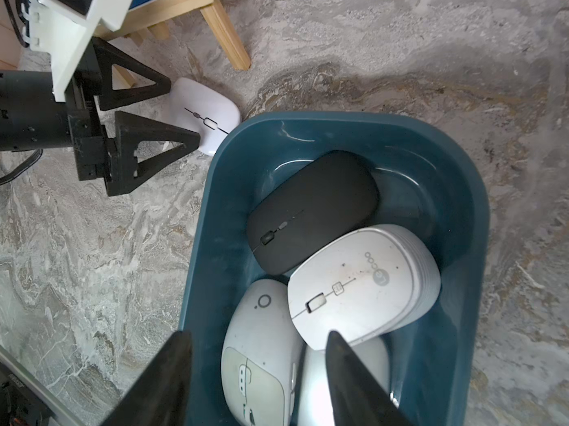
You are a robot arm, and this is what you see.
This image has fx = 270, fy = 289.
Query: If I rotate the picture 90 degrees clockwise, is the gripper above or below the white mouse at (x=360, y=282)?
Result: above
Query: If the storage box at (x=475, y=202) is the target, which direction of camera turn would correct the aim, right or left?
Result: right
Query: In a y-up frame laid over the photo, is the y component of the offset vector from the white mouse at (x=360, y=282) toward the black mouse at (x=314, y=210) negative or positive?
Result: positive
